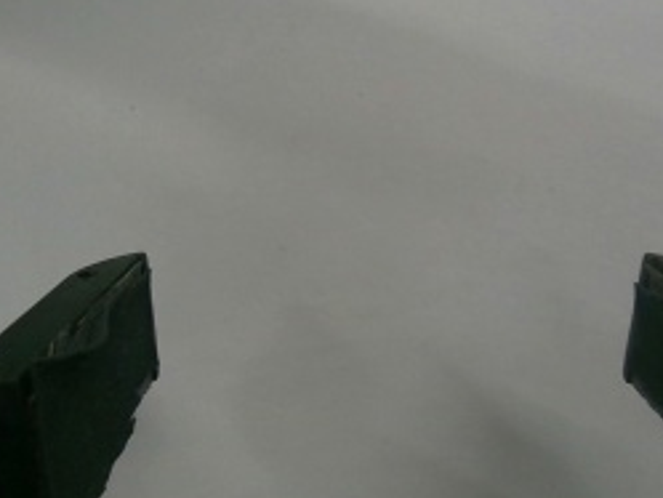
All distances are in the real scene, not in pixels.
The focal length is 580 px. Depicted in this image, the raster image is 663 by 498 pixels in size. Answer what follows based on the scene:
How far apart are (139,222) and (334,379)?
59 mm

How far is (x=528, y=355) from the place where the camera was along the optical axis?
0.421ft

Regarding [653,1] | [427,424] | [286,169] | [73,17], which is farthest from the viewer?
[653,1]

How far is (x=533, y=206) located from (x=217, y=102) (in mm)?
90

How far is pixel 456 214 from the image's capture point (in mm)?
147

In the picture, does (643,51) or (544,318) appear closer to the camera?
(544,318)

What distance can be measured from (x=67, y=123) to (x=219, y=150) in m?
0.040

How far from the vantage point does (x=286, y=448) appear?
0.114 m

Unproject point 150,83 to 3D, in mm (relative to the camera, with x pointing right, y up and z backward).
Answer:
(-50, 46, -161)

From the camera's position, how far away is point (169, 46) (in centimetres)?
16.9

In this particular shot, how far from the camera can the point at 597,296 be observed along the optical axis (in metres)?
0.138

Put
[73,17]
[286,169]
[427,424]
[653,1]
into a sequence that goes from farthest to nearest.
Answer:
[653,1] > [73,17] > [286,169] > [427,424]

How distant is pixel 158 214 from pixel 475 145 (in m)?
0.086

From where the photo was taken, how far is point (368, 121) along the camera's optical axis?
6.33 inches

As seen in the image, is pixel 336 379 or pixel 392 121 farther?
pixel 392 121

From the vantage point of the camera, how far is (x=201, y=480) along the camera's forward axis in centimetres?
10.9

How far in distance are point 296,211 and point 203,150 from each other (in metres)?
0.030

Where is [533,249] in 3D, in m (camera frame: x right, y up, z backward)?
(0.051, 0.000, -0.144)

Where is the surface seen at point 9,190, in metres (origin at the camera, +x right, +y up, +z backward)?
(-0.077, 0.014, -0.139)

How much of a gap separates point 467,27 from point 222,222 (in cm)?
10.6

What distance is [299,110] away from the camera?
0.526 feet

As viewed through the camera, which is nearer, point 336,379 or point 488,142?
point 336,379

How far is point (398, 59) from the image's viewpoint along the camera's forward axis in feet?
0.574
